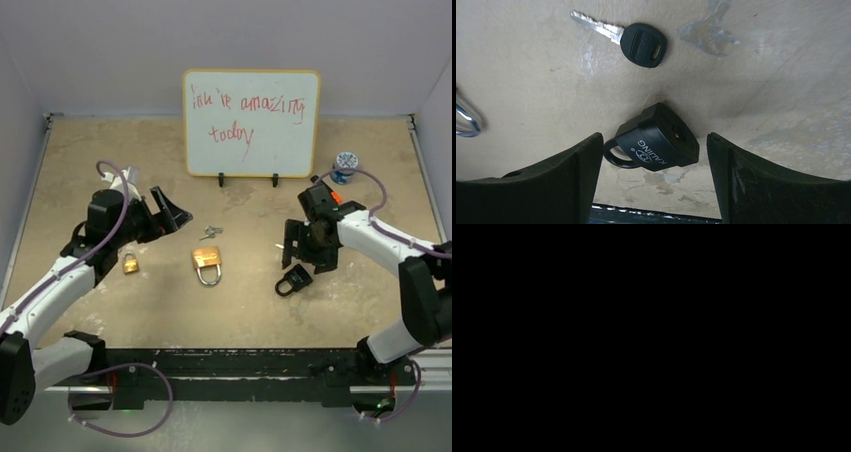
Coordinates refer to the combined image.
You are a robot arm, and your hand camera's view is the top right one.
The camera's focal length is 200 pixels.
Q: How wide does the black padlock seen at x=653, y=142 measure? Round it. Spell it out.
A: five centimetres
Q: Which is nearest the camera out of the black padlock seen at x=653, y=142 and the black-headed key seen at x=642, y=44?
A: the black-headed key
